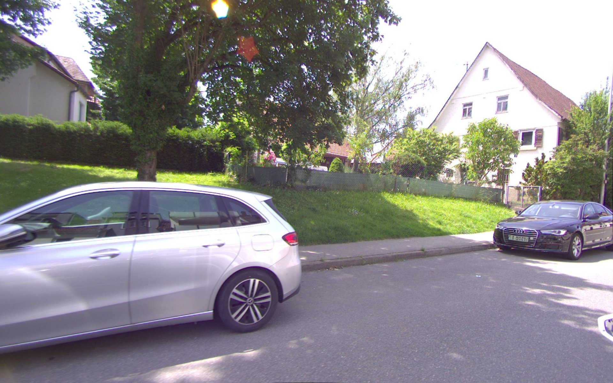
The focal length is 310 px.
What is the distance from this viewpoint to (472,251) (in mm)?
8425

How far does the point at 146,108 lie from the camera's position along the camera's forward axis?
9678mm

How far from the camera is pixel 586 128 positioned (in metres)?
19.1

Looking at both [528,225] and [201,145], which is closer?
[528,225]

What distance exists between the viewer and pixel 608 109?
18.4 metres

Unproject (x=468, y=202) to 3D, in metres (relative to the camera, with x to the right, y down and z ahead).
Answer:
(7.10, 0.38, 13.99)

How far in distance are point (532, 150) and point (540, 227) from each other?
15317 millimetres

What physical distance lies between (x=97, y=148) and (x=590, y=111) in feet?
90.0

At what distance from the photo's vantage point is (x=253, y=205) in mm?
3564

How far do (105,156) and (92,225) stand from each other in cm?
1382

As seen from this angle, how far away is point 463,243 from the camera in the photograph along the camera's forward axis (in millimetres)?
8758

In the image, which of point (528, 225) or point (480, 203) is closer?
point (528, 225)

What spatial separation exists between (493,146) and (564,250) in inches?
355

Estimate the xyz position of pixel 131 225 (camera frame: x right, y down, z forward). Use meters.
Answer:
(-1.61, 0.28, 2.85)

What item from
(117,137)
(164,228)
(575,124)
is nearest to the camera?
(164,228)

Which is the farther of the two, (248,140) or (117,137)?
(248,140)

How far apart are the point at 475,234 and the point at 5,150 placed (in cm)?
1975

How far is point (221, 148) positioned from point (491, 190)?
14.6 m

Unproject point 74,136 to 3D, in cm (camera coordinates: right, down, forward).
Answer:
(-1117, -263, 1496)

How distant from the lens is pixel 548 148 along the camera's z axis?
64.4 ft

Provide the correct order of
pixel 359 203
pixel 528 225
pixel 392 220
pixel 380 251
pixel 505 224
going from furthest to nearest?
pixel 359 203
pixel 392 220
pixel 505 224
pixel 528 225
pixel 380 251

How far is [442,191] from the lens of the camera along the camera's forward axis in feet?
48.5

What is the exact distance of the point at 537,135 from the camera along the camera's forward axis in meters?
20.4
